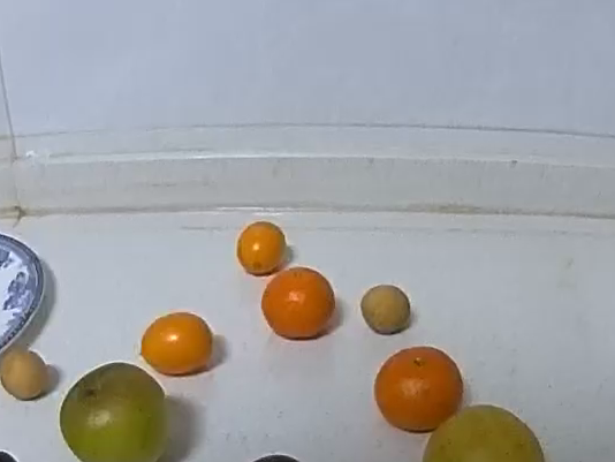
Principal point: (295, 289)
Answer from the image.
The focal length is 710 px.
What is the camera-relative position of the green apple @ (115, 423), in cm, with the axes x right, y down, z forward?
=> -8.0, 4.8, 28.6
